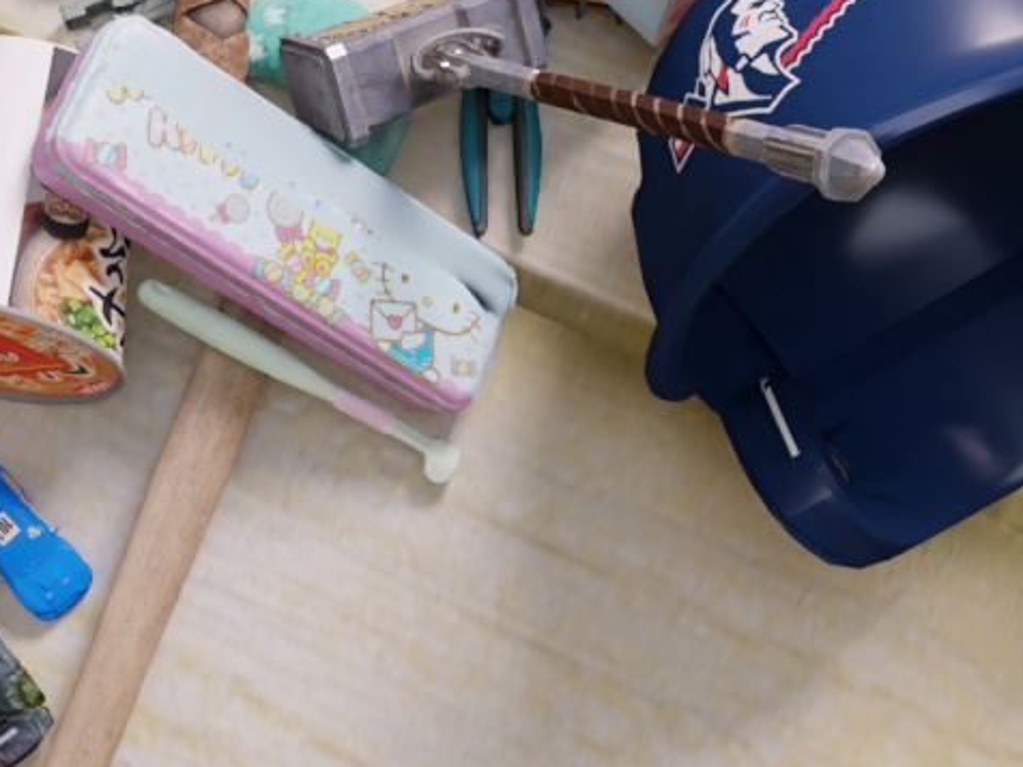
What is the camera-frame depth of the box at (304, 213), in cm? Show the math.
Edge pixels: (63, 82), (496, 348)
Actual span parallel to the image plane ~ 20.4 cm
Span in pixels = sqrt((496 - 63)**2 + (348 - 82)**2) = 508 px
Focal length ~ 1970 px
Distance from the camera = focal length * actual span / span in pixels = 1970 * 20.4 / 508 = 79.1 cm
